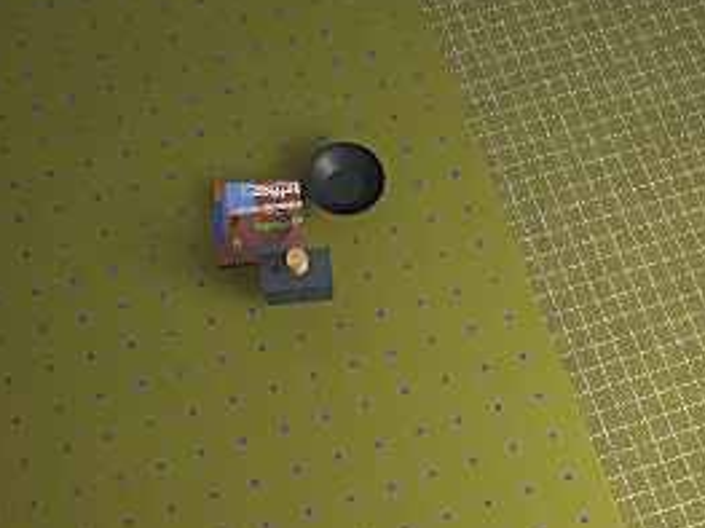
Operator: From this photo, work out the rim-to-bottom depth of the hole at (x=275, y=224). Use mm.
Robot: 10
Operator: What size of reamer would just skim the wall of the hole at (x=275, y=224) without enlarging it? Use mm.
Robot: 44
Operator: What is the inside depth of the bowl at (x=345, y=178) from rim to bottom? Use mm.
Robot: 24
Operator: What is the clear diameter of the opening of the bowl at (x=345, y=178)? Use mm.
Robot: 99
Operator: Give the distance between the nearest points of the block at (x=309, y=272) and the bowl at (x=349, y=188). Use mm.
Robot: 57
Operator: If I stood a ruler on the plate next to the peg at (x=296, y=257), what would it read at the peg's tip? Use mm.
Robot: 26
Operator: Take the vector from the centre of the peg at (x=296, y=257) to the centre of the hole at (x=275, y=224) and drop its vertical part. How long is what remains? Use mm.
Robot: 78
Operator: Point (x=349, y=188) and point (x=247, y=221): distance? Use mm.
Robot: 139
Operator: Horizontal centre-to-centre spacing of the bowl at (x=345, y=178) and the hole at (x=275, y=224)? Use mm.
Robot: 105
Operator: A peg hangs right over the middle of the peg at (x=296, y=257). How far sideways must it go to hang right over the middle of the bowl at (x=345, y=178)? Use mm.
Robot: 141
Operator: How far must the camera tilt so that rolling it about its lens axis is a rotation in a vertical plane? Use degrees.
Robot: 72
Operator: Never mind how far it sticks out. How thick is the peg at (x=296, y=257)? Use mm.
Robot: 23
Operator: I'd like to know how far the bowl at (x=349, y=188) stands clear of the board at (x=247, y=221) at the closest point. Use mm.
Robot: 12
